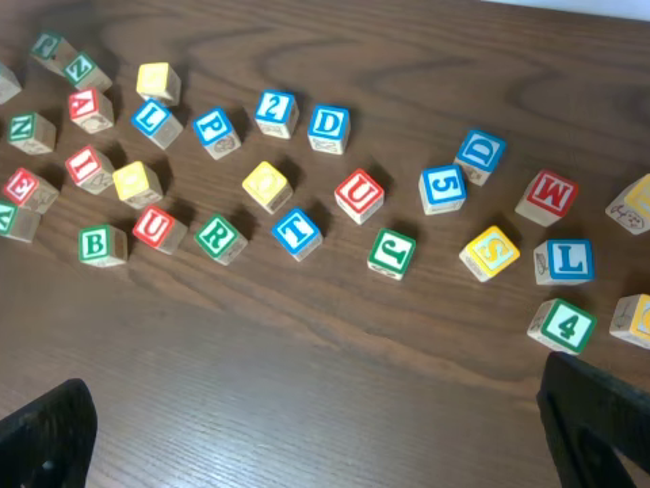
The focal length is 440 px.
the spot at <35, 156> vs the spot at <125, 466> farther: The spot at <35, 156>
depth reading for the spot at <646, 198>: 335 mm
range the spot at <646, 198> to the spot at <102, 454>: 483 mm
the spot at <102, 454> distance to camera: 368 mm
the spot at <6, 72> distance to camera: 452 mm
